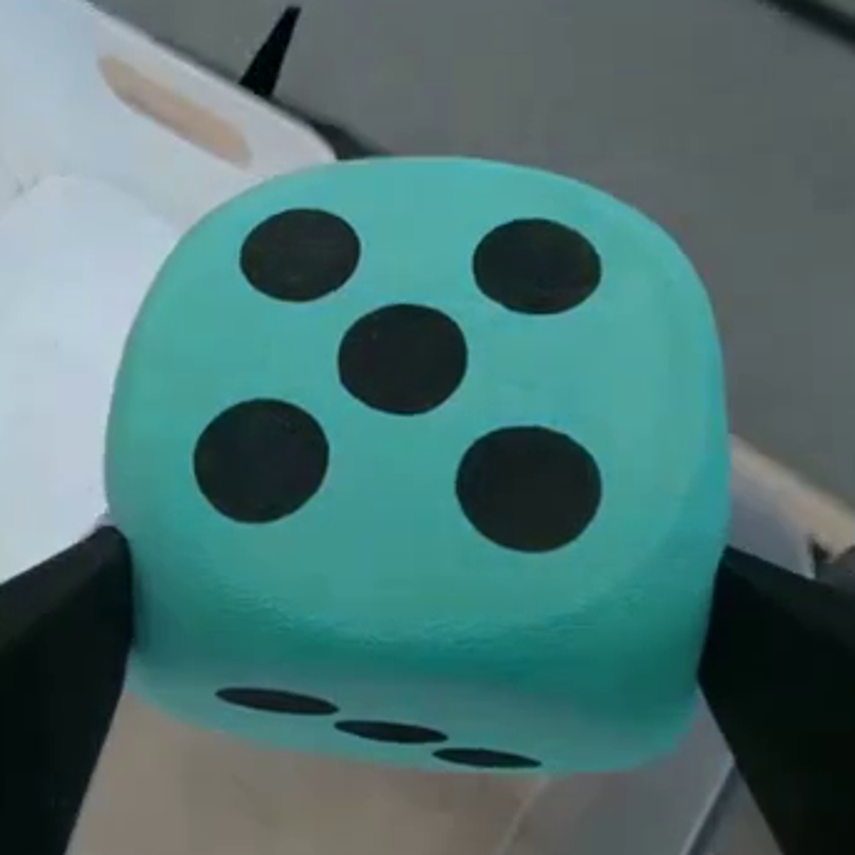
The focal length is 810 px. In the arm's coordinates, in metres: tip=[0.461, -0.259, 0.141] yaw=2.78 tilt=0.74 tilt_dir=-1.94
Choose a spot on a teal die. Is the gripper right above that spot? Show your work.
Teal die: at (420, 422)
Spot straight below the gripper: (410, 563)
Error right in the image ≈ -0.001 m
Error up in the image ≈ 0.011 m
Image right, in the arm's axes = (cos(yaw), sin(yaw)) = (cos(2.78), sin(2.78)) = (-0.935, 0.354)
Image up, in the arm's axes = (-sin(yaw), cos(yaw)) = (-0.354, -0.935)
Move = error right × image right + error up × image up = -0.001 × (-0.935, 0.354) + 0.011 × (-0.354, -0.935) = (-0.003, -0.011) m
New position = tip + move = (0.461, -0.259) + (-0.003, -0.011) = (0.458, -0.270) m
Distance to move = √((-0.003)² + (-0.011)²) = 0.011 m
Lined up (within 0.02 m)? 0.011 < 0.02, so yes
